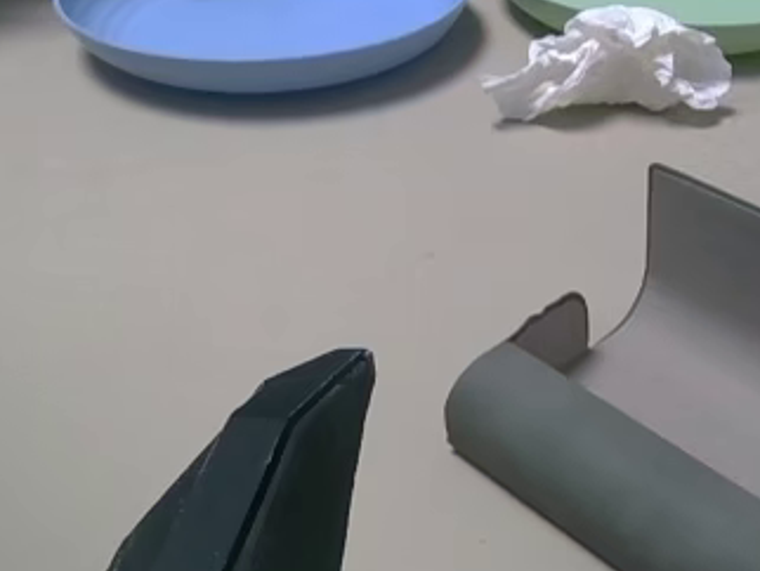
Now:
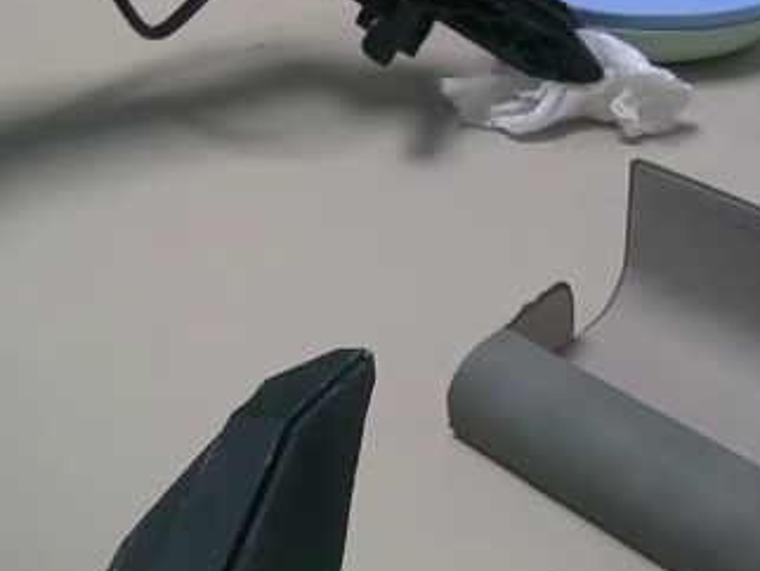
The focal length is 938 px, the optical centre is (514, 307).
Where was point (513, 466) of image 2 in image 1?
[511, 485]
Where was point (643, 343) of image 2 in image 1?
[662, 357]
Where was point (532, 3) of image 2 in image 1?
moved
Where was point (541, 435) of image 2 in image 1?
[539, 455]
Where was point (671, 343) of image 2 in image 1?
[692, 358]
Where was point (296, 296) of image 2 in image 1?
[308, 298]
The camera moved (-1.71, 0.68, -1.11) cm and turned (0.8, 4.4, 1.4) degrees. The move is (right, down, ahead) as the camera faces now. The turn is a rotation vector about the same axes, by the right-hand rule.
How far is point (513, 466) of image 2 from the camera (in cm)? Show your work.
Match in image 1: (511, 485)
Lens distortion: small
Without the rotation = (511, 485) rotated by (-0.8, -4.4, -1.4) degrees = (443, 500)
Shift in x = 443 − 513 = -70 px
Pixels from centre = 443 − 514 = -71 px
Depth = (focal length × move right − pixels from centre × move ahead) ÷ shift = (938 × (-1.71) − (-71) × (-1.11)) ÷ (-70) = (-1603.98 − 78.81) ÷ (-70) = -1682.79 ÷ (-70) = 24.0 cm
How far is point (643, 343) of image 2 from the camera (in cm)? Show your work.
Match in image 1: (662, 357)
Lens distortion: small
Without the rotation = (662, 357) rotated by (-0.8, -4.4, -1.4) degrees = (590, 367)
Shift in x = 590 − 643 = -53 px
Pixels from centre = 590 − 514 = 76 px
Depth = (focal length × move right − pixels from centre × move ahead) ÷ shift = (938 × (-1.71) − 76 × (-1.11)) ÷ (-53) = (-1603.98 − (-84.36)) ÷ (-53) = -1519.62 ÷ (-53) = 28.7 cm
